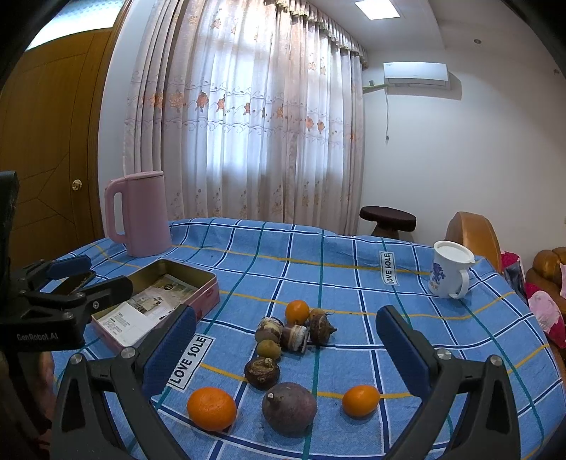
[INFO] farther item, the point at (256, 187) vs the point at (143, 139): the point at (256, 187)
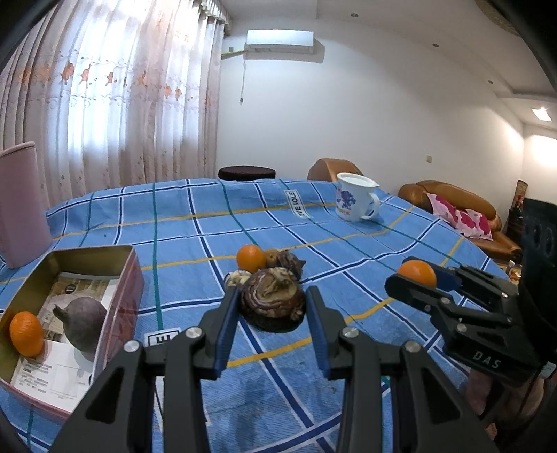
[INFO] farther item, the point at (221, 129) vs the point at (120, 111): the point at (221, 129)
